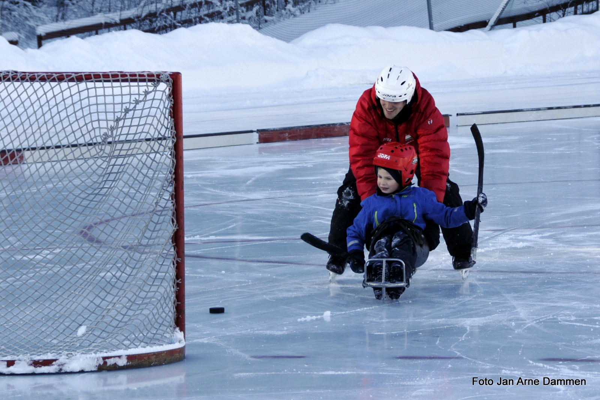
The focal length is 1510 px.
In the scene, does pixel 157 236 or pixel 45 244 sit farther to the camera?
pixel 45 244

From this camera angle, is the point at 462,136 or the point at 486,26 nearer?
the point at 462,136

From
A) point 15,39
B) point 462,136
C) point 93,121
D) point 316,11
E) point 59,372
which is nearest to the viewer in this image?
point 59,372

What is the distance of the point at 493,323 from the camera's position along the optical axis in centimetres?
473

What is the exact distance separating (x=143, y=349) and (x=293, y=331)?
713 millimetres

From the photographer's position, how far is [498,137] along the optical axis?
52.2ft

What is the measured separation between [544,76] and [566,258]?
28843mm

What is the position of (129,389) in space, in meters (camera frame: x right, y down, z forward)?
(-0.43, 0.47, 3.77)

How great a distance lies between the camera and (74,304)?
516 cm

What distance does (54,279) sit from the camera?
5656 millimetres

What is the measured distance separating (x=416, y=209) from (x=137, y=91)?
1444 mm

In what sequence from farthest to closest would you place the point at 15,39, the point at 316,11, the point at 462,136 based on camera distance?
the point at 316,11 → the point at 15,39 → the point at 462,136

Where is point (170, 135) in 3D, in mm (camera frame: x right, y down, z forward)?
(-356, -177, 4148)

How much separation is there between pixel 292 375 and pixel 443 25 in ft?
119

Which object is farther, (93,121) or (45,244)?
(45,244)

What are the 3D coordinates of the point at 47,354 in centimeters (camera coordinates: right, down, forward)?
(-68, 42, 410)

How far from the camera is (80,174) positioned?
16.2ft

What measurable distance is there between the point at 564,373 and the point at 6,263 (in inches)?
137

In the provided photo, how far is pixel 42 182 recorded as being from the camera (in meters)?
4.87

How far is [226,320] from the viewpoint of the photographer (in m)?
5.00

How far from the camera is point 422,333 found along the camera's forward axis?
15.1 feet

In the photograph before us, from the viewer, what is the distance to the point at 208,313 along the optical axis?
518cm

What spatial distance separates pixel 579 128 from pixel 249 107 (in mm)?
10004
